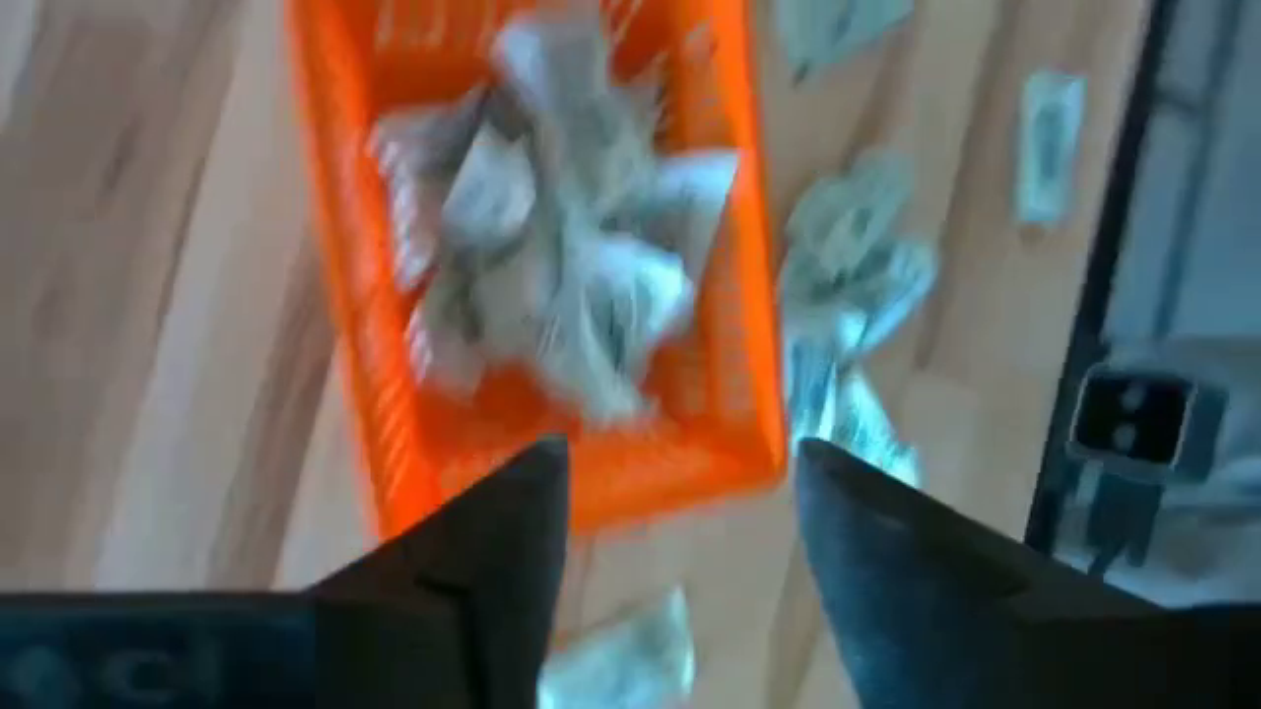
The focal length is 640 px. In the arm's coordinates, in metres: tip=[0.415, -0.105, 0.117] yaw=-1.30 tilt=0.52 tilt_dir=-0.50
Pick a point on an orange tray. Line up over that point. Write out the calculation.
Orange tray: at (690, 446)
Going straight down, the gripper lands at: (543, 422)
Error right in the image: about 0.042 m
Error up in the image: about -0.006 m
Image right, in the arm's axes = (cos(yaw), sin(yaw)) = (cos(-1.30), sin(-1.30)) = (0.267, -0.964)
Image up, in the arm's axes = (-sin(yaw), cos(yaw)) = (0.964, 0.267)
Move = error right * image right + error up * image up = 0.042 * (0.267, -0.964) + (-0.006) * (0.964, 0.267) = (0.005, -0.042) m
Goal = tip + move = (0.415, -0.105) + (0.005, -0.042) = (0.420, -0.147) m
Length of the move = sqrt(0.005^2 + (-0.042)^2) = 0.042 m
Lined up before moving (within 0.02 m)? 0.042 >= 0.02, so no
